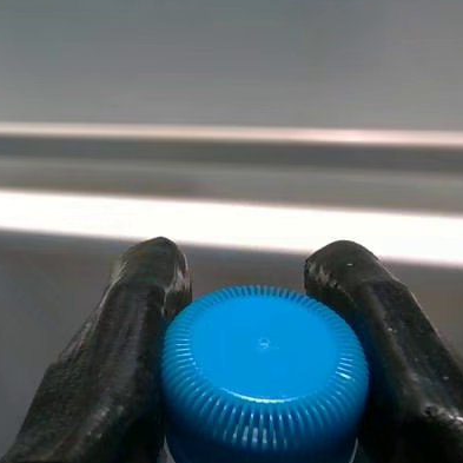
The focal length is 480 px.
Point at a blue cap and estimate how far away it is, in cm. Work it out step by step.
Location: (264, 368)
Edges: (164, 397), (365, 397)
Apparent span = 365 - 164 = 201 px
Real span: about 2.7 cm
Distance from the camera = focal length * real span / apparent span = 480 * 2.7 / 201 = 6.4 cm
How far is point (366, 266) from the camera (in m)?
0.081
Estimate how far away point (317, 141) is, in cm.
15.8
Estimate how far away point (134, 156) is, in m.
0.179
